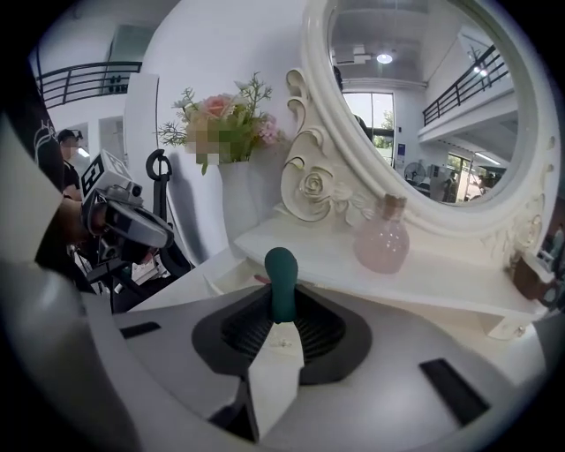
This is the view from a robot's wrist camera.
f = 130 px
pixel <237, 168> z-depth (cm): 25.9
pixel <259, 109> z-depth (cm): 17.9
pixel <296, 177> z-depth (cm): 26.8
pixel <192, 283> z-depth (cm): 25.5
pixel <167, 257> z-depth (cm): 58.7
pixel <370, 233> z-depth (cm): 17.7
